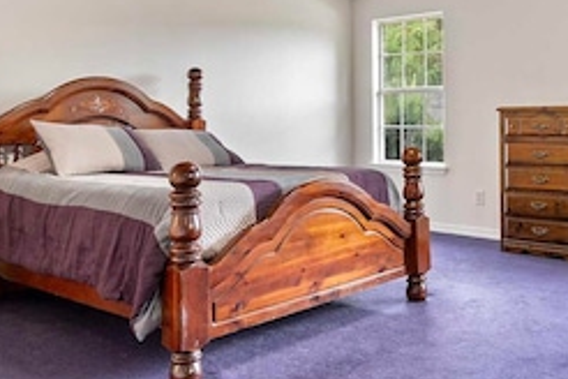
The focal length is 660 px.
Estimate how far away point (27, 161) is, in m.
4.109
